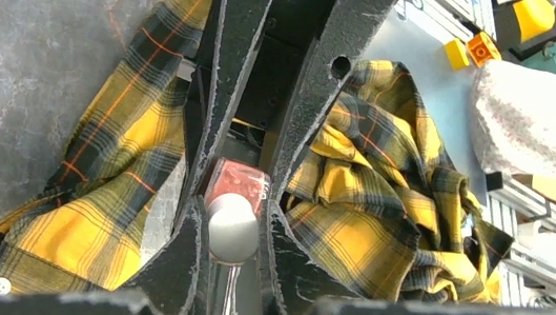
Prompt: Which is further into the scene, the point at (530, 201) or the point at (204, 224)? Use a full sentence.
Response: Of the point at (530, 201) and the point at (204, 224), the more distant from the viewpoint is the point at (530, 201).

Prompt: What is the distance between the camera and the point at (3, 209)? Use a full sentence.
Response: The camera sees the point at (3, 209) at a depth of 323 millimetres.

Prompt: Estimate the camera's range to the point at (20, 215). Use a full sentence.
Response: From the viewpoint of this photo, the point at (20, 215) is 300 millimetres away.

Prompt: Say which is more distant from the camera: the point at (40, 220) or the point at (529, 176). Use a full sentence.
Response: For the point at (40, 220) versus the point at (529, 176), the deeper object is the point at (529, 176).

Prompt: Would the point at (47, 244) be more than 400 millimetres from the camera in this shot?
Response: no

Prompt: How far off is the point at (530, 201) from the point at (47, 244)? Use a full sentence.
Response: The point at (530, 201) lies at a distance from the point at (47, 244) of about 757 millimetres.

